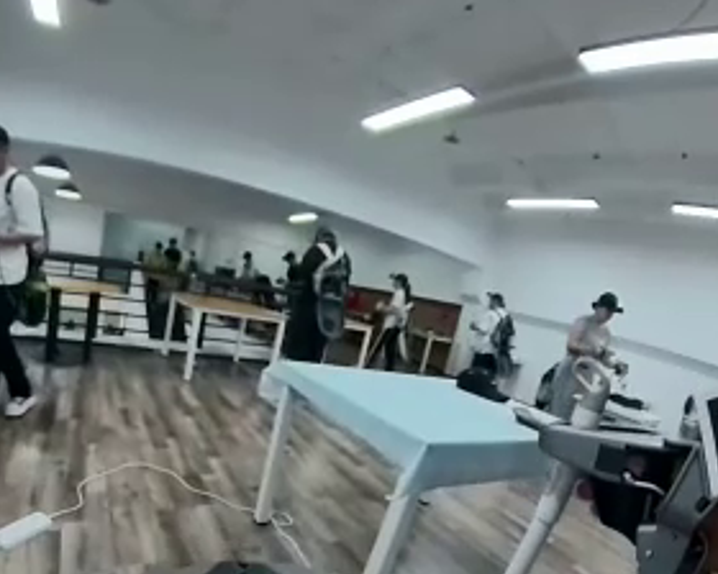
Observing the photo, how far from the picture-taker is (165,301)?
4203 millimetres

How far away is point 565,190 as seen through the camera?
19.700 feet

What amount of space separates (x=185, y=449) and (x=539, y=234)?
650.6 cm

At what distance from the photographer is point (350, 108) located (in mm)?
5108

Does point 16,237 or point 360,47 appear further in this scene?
point 360,47

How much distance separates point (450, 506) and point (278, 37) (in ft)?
14.736

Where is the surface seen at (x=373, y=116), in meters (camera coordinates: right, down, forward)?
(0.187, -1.666, 3.882)

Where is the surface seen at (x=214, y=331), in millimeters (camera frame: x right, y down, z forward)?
(-1888, 558, 4863)

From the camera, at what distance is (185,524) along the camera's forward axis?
1273mm

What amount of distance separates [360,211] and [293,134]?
54.84 inches

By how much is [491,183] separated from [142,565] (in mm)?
6643

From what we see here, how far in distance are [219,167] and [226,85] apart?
0.943m

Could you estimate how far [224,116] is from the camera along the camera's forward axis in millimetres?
4184

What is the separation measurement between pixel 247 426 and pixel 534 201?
17.528ft

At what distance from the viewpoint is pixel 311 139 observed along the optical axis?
490.2 centimetres

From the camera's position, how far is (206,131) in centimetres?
408.7

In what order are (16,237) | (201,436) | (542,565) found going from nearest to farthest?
(16,237)
(542,565)
(201,436)

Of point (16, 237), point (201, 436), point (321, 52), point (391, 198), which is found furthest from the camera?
point (391, 198)

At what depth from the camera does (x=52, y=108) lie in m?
3.038

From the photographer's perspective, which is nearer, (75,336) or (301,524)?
(301,524)

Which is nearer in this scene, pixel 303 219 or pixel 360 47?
pixel 360 47

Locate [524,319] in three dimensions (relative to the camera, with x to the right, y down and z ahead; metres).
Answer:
(2.739, 0.457, 6.570)

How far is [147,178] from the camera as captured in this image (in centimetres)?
465.2
